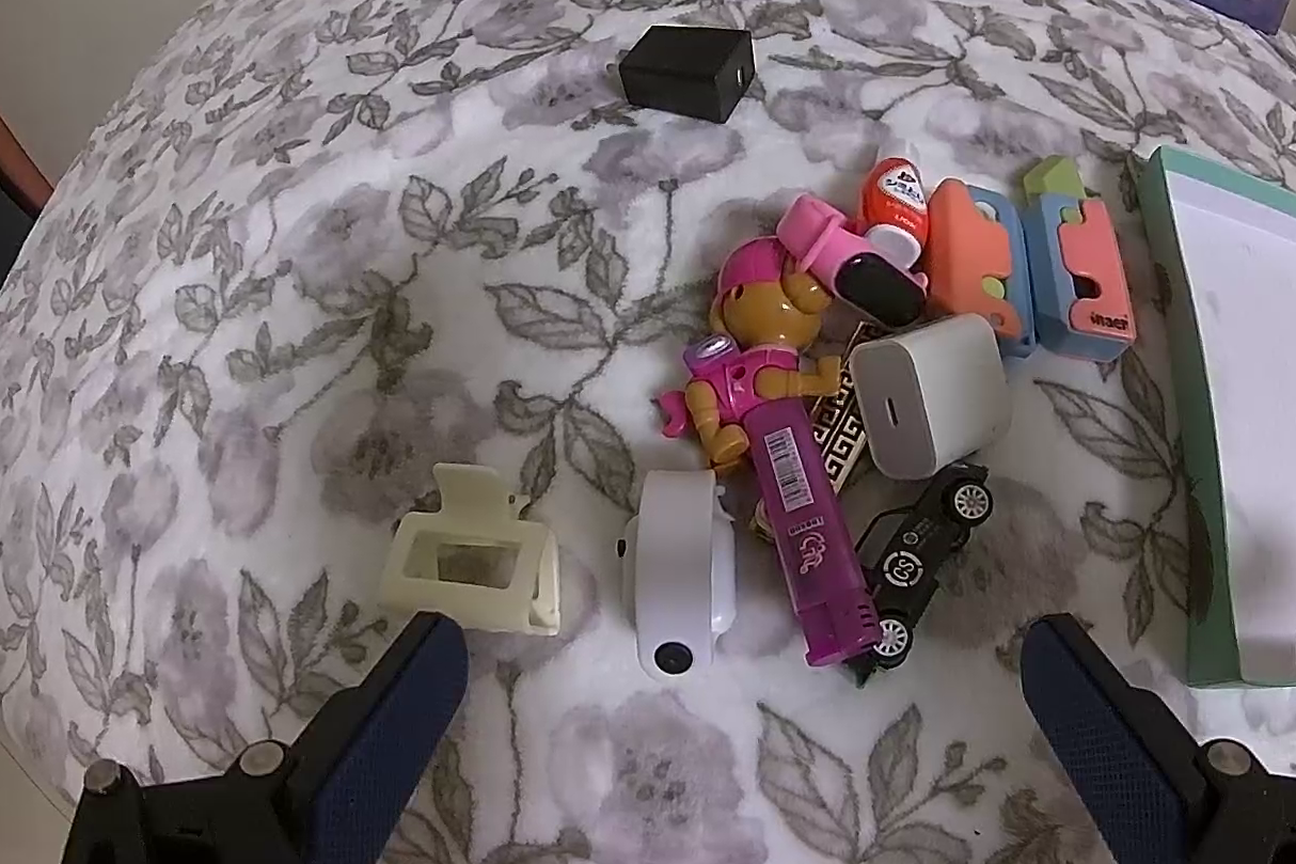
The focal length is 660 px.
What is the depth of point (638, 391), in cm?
22.8
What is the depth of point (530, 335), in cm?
23.8
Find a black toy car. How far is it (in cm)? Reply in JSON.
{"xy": [953, 504], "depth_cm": 17.5}
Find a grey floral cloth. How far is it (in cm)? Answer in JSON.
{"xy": [378, 229], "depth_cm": 26.3}
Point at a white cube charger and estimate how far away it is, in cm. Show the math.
Position in the image: (930, 388)
Edges: (915, 330), (950, 463)
Size in pixels = sqrt((950 - 915)^2 + (463 - 330)^2) = 138 px
Actual size ≈ 4.0 cm
Distance from the camera = focal length * actual size / size in pixels = 660 * 4.0 / 138 = 19.1 cm
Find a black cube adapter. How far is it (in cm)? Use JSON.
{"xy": [692, 69], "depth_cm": 25.5}
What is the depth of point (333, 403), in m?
0.229
